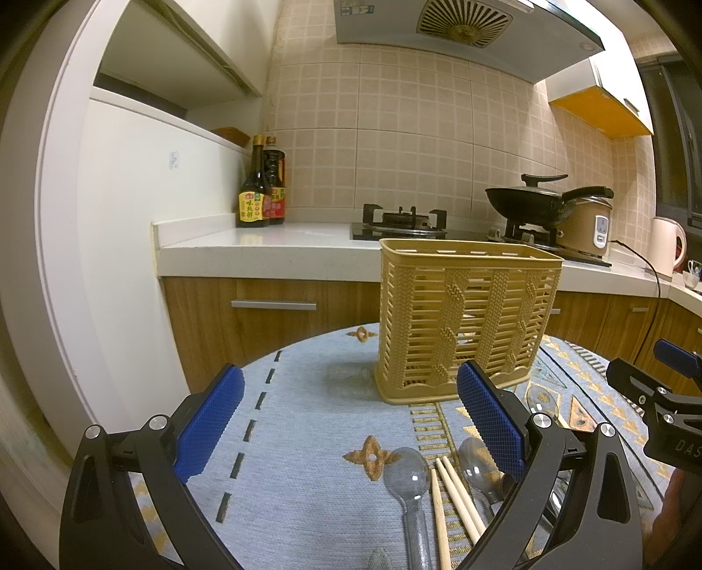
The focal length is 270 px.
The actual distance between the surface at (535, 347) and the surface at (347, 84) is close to 102 cm.
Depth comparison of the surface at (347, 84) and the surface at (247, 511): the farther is the surface at (347, 84).
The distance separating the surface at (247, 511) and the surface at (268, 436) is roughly 8 cm.
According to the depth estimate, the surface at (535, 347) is 24 cm from the camera.
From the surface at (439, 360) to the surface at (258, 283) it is 30 cm.
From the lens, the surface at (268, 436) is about 20 cm away.
